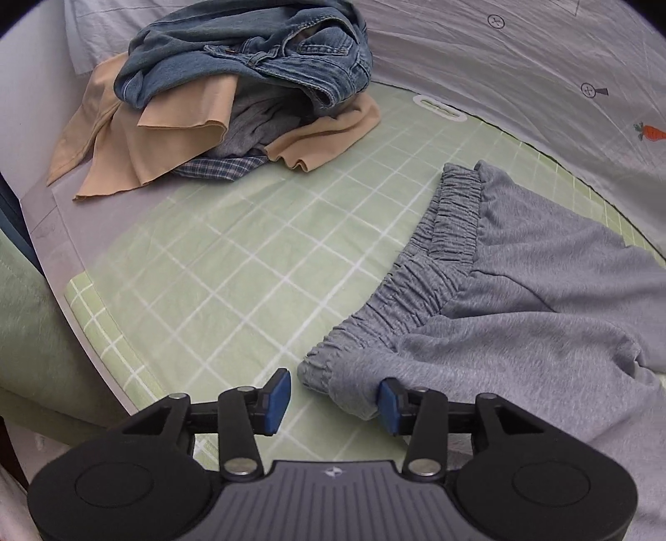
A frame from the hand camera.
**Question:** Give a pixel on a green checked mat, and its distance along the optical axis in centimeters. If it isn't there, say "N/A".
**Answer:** [232, 258], 26 cm

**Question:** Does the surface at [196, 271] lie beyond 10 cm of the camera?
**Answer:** yes

